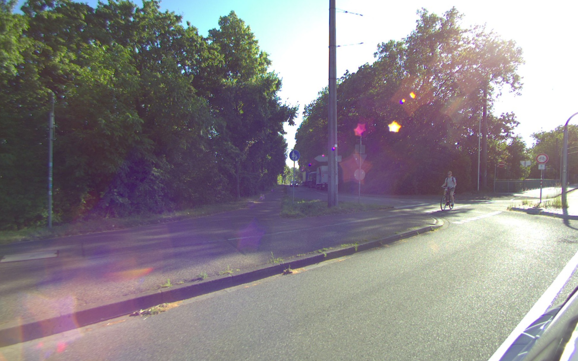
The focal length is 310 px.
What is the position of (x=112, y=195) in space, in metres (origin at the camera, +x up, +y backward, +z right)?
(-0.44, -9.51, -5.47)

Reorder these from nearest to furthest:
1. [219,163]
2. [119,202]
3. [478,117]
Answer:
1. [119,202]
2. [219,163]
3. [478,117]

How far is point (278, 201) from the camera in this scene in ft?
62.8

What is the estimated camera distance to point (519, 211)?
1407cm

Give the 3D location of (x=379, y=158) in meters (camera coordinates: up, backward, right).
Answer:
(2.31, -34.03, 9.80)

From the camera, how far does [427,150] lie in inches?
1214

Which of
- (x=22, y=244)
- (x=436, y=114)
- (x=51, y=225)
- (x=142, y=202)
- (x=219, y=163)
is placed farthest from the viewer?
(x=436, y=114)

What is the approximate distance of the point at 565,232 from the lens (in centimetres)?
880

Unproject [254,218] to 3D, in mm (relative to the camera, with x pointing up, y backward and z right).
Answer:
(-1245, -10562, -1175)

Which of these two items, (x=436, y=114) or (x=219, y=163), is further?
(x=436, y=114)

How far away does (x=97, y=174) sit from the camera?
946cm

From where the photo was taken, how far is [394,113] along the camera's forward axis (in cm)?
3415

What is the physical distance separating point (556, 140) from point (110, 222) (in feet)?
330

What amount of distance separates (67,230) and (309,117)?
40546 mm

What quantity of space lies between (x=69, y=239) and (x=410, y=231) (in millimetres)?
8137

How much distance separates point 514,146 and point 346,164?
2040 cm

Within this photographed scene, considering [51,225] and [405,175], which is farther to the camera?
[405,175]

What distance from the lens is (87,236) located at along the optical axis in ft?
22.6

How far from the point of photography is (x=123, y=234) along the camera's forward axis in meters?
7.13

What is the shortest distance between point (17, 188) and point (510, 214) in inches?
673

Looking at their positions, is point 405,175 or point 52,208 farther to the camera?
point 405,175

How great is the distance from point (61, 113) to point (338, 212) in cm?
1005

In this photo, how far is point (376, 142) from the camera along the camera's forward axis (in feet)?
120
